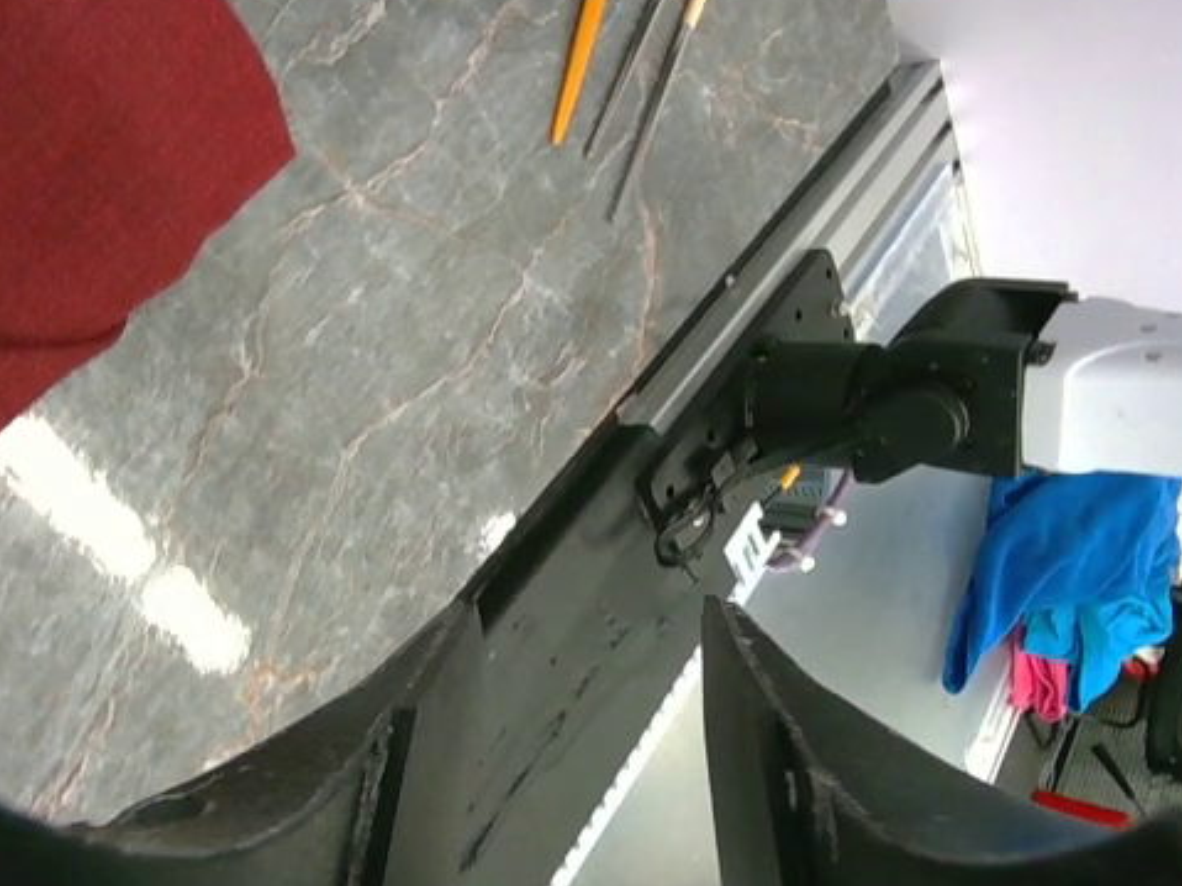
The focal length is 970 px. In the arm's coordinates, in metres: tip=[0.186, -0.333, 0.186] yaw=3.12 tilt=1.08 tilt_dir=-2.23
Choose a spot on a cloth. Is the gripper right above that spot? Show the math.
Cloth: at (38, 112)
Where the gripper would land: (113, 529)
Gap right in the image ≈ -0.027 m
Gap up in the image ≈ 0.098 m
Image right, in the arm's axes = (cos(yaw), sin(yaw)) = (cos(3.12), sin(3.12)) = (-1.000, 0.022)
Image up, in the arm's axes = (-sin(yaw), cos(yaw)) = (-0.022, -1.000)
Move = gap right * image right + gap up * image up = -0.027 * (-1.000, 0.022) + 0.098 * (-0.022, -1.000) = (0.025, -0.099) m
New position = tip + move = (0.186, -0.333) + (0.025, -0.099) = (0.211, -0.432) m
Distance to move = sqrt(0.025^2 + (-0.099)^2) = 0.102 m
Lined up (within 0.02 m)? 0.102 >= 0.02, so no
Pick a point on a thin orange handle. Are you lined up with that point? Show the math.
Thin orange handle: at (581, 50)
Where the gripper would land: (113, 529)
Gap right in the image ≈ 0.185 m
Gap up in the image ≈ 0.175 m
Image right, in the arm's axes = (cos(yaw), sin(yaw)) = (cos(3.12), sin(3.12)) = (-1.000, 0.022)
Image up, in the arm's axes = (-sin(yaw), cos(yaw)) = (-0.022, -1.000)
Move = gap right * image right + gap up * image up = 0.185 * (-1.000, 0.022) + 0.175 * (-0.022, -1.000) = (-0.189, -0.171) m
New position = tip + move = (0.186, -0.333) + (-0.189, -0.171) = (-0.003, -0.504) m
Distance to move = sqrt((-0.189)^2 + (-0.171)^2) = 0.255 m
Lined up (within 0.02 m)? 0.255 >= 0.02, so no
